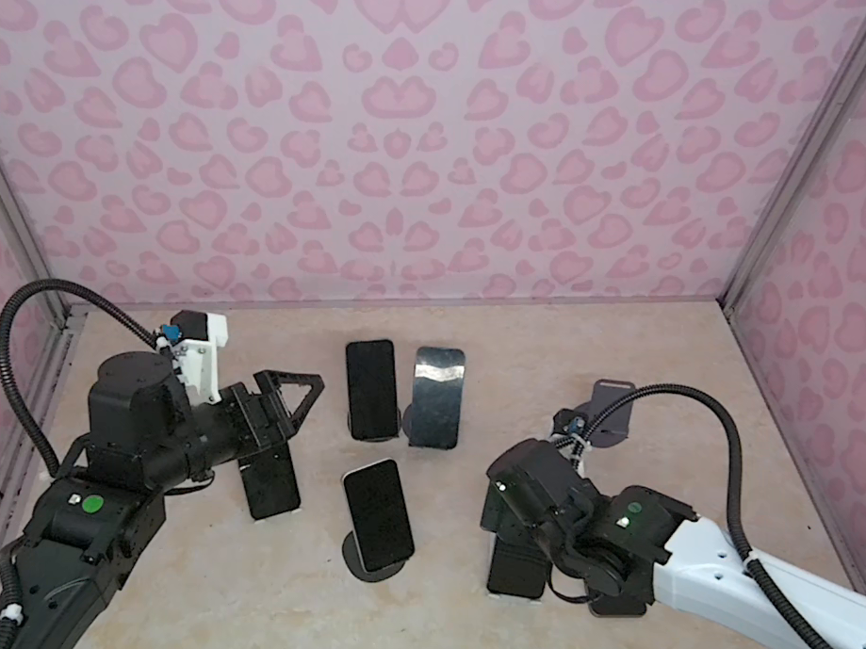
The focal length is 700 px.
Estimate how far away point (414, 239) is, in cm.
116.3
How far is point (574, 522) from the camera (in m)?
0.61
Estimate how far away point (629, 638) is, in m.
0.87
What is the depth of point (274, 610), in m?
0.89
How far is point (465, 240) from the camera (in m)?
1.17
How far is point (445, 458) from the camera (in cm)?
103.1
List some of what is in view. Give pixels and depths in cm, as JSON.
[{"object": "black phone on round stand", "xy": [375, 494], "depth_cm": 83.7}, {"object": "black phone", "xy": [371, 368], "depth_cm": 99.5}]
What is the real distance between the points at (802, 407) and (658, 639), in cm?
48.8
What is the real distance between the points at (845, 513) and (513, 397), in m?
0.49
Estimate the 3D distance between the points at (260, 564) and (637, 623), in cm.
48.5
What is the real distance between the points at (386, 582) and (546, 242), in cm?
61.6
